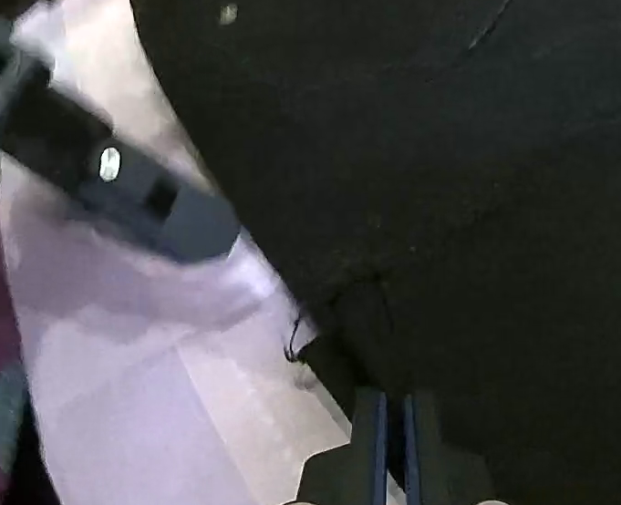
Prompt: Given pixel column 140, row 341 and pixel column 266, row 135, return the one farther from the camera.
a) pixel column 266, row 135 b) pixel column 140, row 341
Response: a

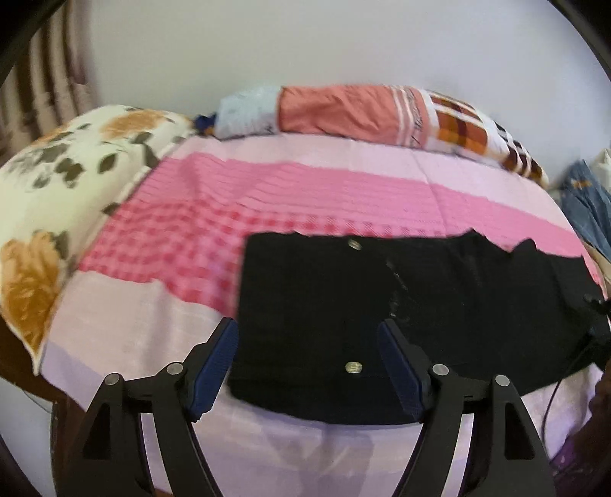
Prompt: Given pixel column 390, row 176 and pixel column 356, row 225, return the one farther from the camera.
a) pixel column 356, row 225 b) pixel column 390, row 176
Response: b

